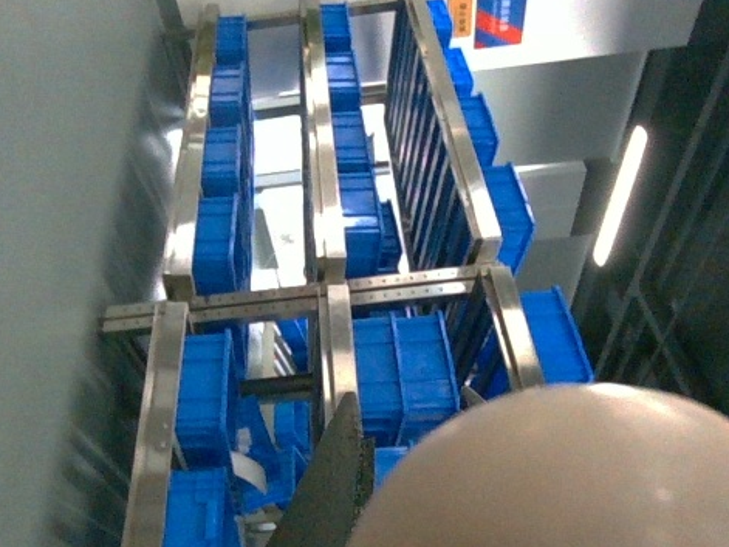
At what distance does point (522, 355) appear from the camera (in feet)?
6.14

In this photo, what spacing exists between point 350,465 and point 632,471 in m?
0.04

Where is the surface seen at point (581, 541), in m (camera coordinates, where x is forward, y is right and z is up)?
(0.067, 0.023, -0.029)

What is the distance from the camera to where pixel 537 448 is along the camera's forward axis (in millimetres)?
77

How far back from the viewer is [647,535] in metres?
0.07

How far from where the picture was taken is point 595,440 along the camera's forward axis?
0.08 metres

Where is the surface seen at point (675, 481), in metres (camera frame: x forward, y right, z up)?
(0.071, 0.035, -0.023)

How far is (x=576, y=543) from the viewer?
0.07m

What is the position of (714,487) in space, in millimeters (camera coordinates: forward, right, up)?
(69, 38, -24)

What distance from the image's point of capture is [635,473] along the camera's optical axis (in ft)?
0.24

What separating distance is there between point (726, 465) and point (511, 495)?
0.95 inches

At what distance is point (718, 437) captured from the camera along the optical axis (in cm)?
7.5

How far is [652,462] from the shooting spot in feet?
0.24

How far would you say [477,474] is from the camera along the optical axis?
0.252 feet
